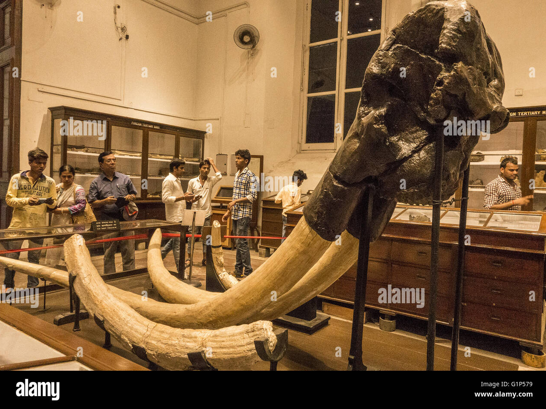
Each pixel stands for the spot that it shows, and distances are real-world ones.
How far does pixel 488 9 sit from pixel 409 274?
544 centimetres

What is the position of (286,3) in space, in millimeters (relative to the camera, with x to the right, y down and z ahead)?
(350, -5205, 9085)

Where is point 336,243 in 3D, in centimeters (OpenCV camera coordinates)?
(26, 16, 144)

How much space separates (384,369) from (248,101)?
815cm

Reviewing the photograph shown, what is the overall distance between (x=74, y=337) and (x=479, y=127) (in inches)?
68.1

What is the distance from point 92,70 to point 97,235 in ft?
19.7

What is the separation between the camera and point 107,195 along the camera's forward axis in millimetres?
4743

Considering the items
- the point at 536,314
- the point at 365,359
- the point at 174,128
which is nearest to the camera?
the point at 365,359

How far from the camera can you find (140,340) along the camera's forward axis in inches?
59.9

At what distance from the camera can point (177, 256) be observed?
17.6 feet

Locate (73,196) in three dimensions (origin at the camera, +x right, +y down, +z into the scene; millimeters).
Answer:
(-2621, -107, 4639)

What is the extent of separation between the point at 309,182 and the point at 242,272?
3758mm

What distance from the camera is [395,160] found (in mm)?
1035

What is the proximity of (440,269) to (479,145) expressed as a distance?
12.0 feet

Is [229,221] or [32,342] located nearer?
[32,342]

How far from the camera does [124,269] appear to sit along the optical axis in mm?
4589

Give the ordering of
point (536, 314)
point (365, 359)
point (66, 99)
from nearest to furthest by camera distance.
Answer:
1. point (365, 359)
2. point (536, 314)
3. point (66, 99)

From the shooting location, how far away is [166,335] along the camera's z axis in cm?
146

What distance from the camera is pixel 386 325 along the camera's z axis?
3.42m

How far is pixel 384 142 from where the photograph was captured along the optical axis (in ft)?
3.37

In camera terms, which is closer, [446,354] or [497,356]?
[446,354]

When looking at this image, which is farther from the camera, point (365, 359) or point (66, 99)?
point (66, 99)

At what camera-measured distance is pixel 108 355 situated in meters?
1.36
